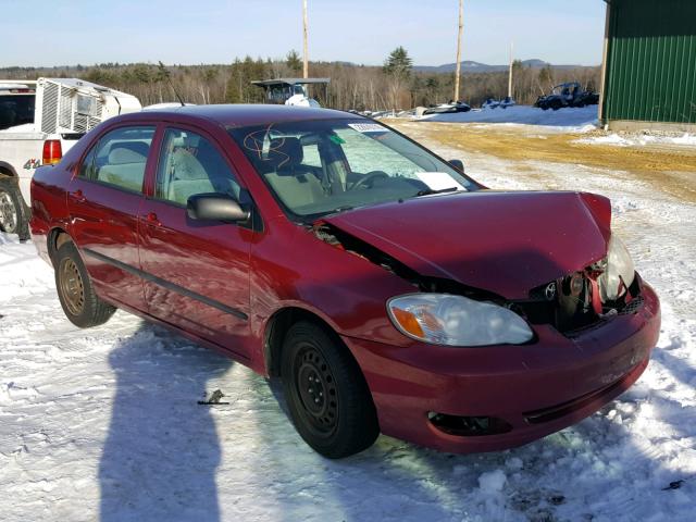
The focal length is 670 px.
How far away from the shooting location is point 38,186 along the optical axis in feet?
17.9

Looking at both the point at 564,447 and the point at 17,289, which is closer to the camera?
the point at 564,447

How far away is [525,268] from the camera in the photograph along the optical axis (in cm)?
294

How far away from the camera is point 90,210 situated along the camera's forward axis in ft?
15.6

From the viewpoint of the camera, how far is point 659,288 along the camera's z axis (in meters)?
5.61

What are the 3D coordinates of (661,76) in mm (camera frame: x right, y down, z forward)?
(10064, -5913, 21641)

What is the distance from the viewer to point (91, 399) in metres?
3.93

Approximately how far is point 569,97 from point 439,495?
38.9m

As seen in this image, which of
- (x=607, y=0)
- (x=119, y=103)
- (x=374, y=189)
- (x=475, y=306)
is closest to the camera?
(x=475, y=306)

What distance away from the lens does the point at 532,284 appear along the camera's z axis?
289cm

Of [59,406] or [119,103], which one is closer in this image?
[59,406]

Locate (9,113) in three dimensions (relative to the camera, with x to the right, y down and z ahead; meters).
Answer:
(-4.55, -1.98, 9.06)

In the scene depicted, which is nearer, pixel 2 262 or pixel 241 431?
pixel 241 431

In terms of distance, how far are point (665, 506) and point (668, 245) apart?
5178mm

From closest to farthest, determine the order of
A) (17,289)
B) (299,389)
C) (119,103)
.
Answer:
(299,389) → (17,289) → (119,103)

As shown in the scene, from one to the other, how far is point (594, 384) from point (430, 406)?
749 mm

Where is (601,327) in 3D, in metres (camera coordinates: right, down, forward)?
(1.15, 0.30, 3.05)

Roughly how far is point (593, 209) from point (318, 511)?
7.14 feet

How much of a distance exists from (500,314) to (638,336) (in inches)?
32.3

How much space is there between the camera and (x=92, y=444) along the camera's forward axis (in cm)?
342

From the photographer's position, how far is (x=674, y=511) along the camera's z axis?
2668 mm

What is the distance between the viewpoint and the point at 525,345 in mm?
2777

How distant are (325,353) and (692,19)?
22127 mm
